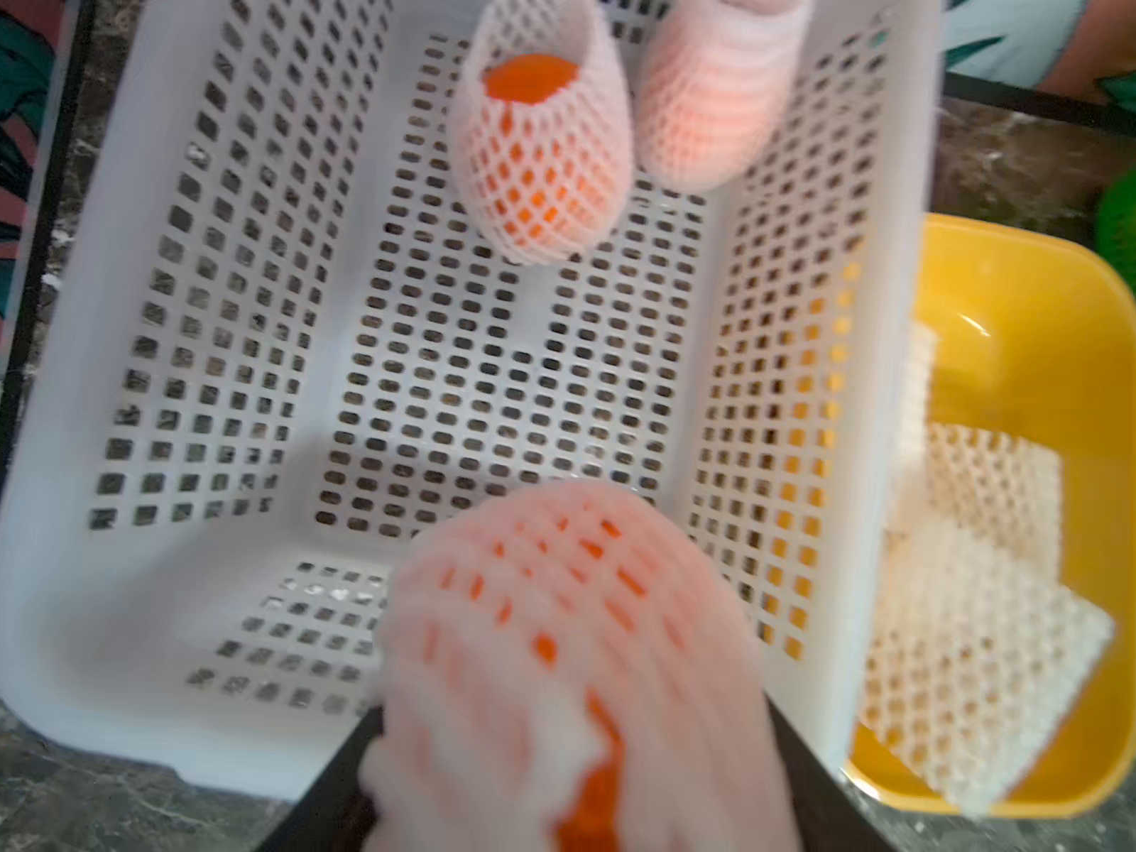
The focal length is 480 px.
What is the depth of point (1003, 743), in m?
0.192
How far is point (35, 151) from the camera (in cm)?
26.6
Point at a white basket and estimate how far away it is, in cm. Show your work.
Position in the image: (122, 591)
Opposite edges: (29, 400), (878, 400)
Apparent size = 878 − 29 = 849 px
True size ≈ 26.4 cm
Depth = focal length × true size ÷ apparent size = 480 × 26.4 ÷ 849 = 14.9 cm
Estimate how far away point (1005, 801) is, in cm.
20.5
